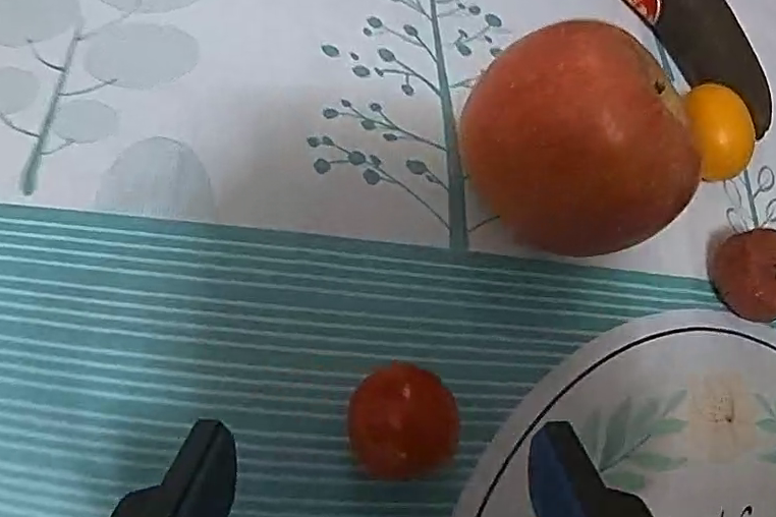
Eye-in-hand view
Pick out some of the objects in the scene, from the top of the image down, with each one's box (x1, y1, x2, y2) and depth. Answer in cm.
- red apple: [460, 20, 701, 256], 14.1 cm
- yellow orange fruit: [683, 82, 756, 181], 18.9 cm
- red cherry tomato: [347, 362, 459, 479], 13.8 cm

